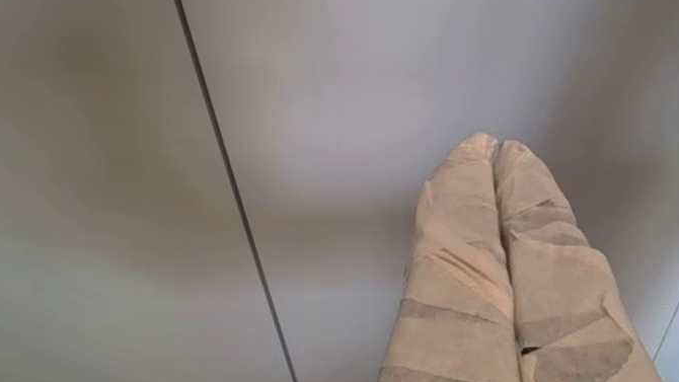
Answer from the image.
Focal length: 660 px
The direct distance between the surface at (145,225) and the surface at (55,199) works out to 0.068 meters.
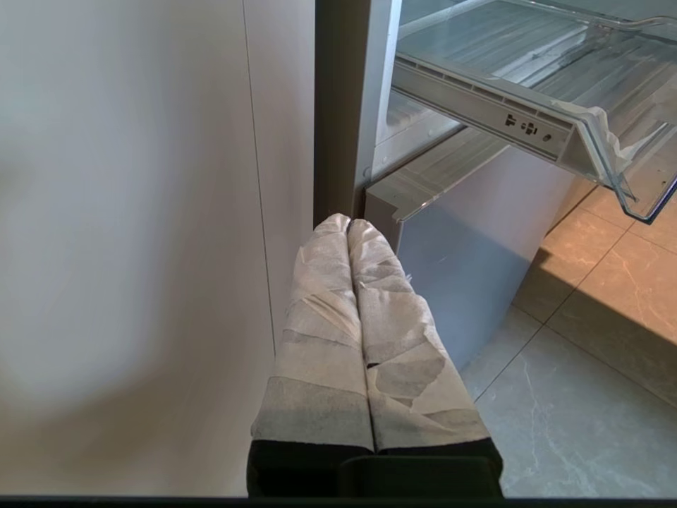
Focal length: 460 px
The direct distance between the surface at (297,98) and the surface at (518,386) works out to 1.059 meters.
